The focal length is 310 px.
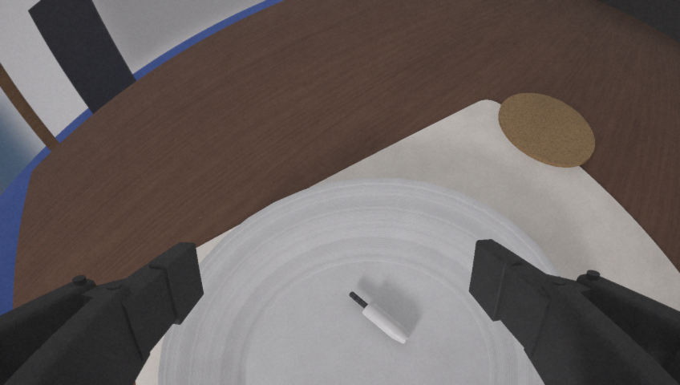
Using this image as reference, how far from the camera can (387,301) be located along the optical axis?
0.174 m

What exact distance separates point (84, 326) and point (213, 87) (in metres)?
0.412

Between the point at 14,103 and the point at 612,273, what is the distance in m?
2.935

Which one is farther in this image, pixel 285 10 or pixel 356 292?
pixel 285 10

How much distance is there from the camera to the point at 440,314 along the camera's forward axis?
0.533ft

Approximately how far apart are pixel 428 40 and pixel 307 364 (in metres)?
0.403

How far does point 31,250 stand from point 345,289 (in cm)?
45.0

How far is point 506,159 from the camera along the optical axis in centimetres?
22.7

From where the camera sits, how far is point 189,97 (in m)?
0.394

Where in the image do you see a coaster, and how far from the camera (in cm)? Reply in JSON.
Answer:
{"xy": [546, 130], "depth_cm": 23.3}

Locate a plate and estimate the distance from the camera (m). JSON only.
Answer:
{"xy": [333, 253], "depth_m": 0.197}

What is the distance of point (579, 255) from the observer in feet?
0.541

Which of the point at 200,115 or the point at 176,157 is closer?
the point at 176,157

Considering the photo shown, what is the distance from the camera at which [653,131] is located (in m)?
0.213

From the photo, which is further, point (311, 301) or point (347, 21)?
point (347, 21)

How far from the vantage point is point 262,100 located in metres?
0.343

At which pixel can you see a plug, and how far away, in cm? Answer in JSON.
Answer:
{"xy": [382, 319], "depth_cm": 15.9}

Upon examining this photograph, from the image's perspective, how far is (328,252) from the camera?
0.198 meters

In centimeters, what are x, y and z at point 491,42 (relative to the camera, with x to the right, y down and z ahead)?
(21.0, -20.9, 35.5)

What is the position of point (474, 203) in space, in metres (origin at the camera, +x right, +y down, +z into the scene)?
(0.084, 0.007, 0.180)
